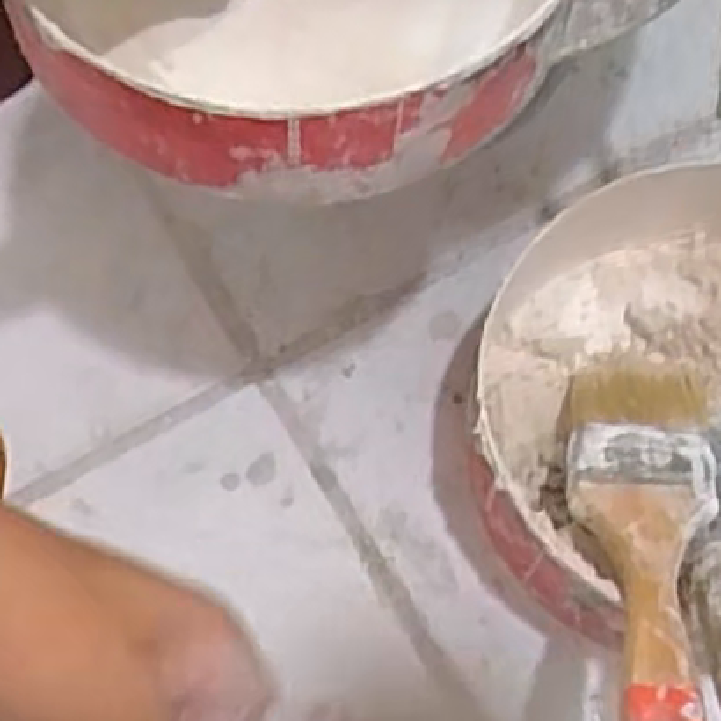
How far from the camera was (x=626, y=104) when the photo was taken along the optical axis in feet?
1.770

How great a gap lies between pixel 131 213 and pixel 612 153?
212mm

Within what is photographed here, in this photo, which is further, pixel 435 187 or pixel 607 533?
pixel 435 187

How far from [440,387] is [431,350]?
0.65 inches

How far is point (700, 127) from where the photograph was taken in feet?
1.785

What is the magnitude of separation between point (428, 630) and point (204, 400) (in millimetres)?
129

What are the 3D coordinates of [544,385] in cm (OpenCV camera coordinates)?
(7.4, 1.1, 48.8)

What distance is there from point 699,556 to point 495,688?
0.102 metres

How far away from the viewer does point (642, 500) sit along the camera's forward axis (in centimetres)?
41.2

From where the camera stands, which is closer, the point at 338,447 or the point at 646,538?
the point at 646,538

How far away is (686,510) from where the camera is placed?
408 mm

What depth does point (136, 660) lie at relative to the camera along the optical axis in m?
0.295

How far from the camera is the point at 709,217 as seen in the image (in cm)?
48.3

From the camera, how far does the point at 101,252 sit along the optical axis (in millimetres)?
511

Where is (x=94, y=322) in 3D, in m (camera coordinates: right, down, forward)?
(-0.112, -0.016, 0.507)

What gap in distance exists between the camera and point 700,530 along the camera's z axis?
1.330ft

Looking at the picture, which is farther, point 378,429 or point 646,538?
point 378,429

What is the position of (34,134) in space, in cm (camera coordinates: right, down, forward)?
(-14.2, -9.8, 52.5)

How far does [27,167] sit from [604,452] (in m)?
0.274

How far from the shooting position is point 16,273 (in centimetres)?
51.2

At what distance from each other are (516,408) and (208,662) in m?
0.200
